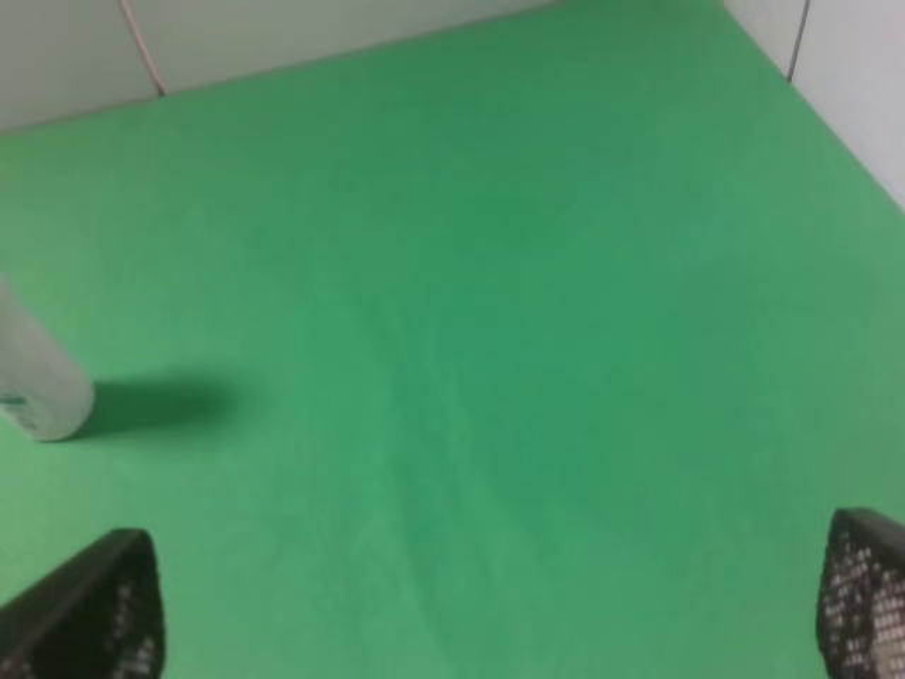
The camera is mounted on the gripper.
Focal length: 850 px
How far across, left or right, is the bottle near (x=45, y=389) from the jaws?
19.7 cm left
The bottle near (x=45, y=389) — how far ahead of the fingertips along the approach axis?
~27.4 cm
